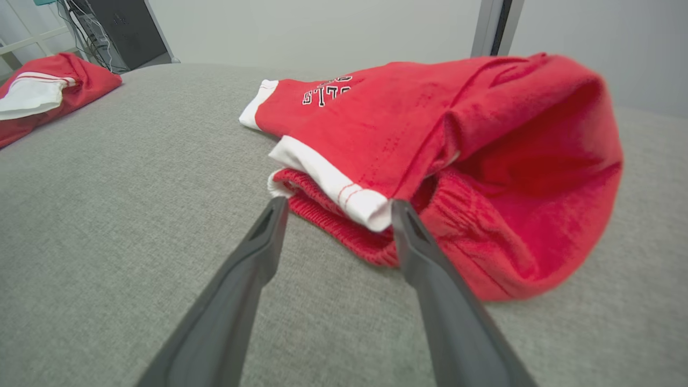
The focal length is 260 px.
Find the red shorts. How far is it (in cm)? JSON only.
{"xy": [430, 124], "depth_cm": 10.4}
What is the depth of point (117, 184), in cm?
19.3
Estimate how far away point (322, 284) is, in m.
0.121
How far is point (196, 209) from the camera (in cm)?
16.4
